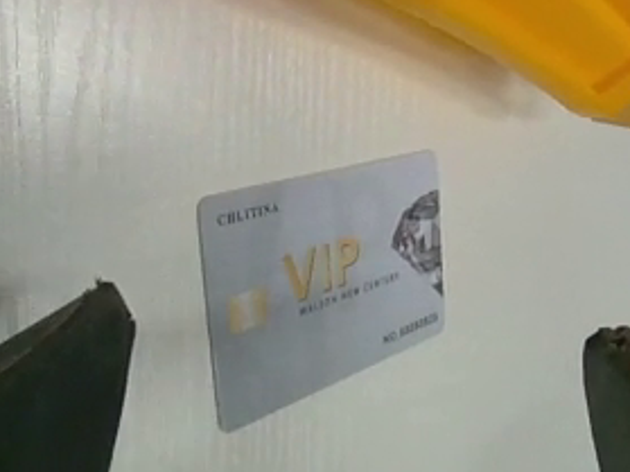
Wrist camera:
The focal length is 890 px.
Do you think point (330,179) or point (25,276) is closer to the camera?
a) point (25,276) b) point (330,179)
a
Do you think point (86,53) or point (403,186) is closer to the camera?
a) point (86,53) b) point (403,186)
a
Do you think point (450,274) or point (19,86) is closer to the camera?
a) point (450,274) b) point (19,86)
b
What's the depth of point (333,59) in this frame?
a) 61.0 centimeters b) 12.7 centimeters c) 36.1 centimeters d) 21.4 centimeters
d
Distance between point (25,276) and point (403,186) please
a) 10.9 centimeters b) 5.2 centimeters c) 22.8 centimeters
a
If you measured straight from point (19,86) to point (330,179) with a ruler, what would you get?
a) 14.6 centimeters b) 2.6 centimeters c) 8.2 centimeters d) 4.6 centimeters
c
